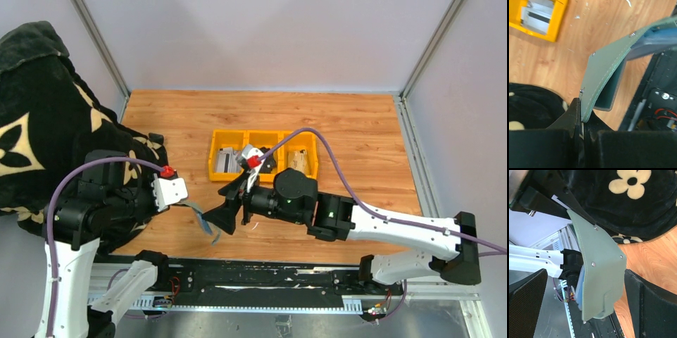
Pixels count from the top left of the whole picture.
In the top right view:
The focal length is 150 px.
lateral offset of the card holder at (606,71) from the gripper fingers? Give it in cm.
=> Right by 1.5 cm.
